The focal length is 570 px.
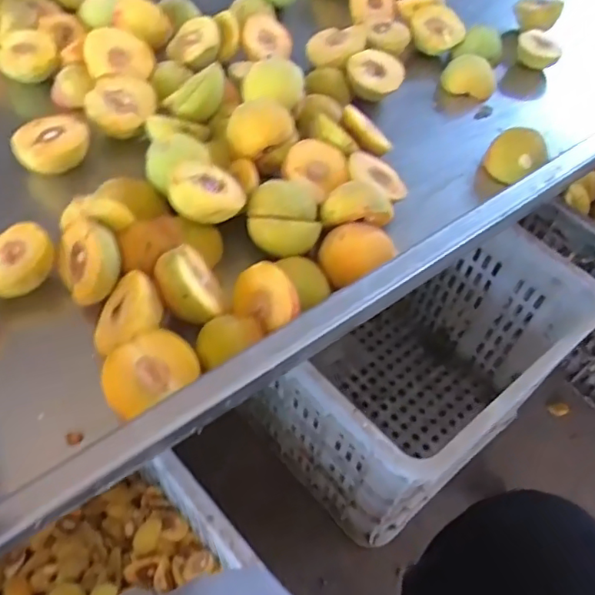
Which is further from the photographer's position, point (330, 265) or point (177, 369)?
point (330, 265)

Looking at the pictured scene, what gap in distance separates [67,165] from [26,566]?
40.4 centimetres

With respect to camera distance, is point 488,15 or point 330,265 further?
point 488,15

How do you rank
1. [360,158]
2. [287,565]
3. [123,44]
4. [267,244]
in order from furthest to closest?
[287,565]
[123,44]
[360,158]
[267,244]

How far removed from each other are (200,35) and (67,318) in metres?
0.349

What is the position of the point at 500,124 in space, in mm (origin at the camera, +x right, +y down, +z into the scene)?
(218, -184, 621)

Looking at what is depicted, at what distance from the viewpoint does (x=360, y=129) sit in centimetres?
54.7

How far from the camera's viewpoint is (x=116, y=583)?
53.6cm

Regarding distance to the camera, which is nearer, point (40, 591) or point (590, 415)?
point (40, 591)

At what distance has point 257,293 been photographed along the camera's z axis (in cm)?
42.6

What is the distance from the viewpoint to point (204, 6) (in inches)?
31.22

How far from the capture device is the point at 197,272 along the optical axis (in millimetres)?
431

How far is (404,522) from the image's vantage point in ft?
2.383

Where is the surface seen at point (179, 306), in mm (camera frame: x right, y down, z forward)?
(-85, 7, 411)

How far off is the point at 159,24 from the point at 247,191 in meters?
0.278

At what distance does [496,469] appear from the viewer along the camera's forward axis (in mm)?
820

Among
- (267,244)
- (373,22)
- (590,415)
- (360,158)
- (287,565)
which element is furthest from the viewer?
(590,415)

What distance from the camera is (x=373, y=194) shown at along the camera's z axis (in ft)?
1.591

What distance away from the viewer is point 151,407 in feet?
1.231

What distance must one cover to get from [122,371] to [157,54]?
41.3 centimetres

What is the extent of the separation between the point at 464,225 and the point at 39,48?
462 mm

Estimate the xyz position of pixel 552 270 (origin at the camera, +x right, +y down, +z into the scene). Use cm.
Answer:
(31.0, -3.2, 68.8)

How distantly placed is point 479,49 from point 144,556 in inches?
26.68
